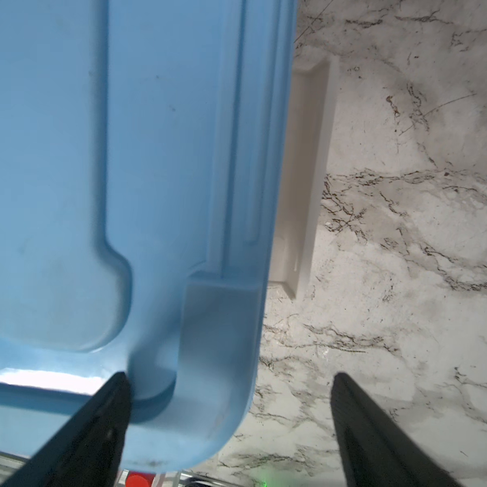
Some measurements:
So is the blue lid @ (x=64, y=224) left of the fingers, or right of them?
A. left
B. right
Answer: A.
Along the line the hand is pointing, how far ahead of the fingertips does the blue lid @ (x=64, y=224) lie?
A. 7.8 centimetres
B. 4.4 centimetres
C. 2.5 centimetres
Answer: C.
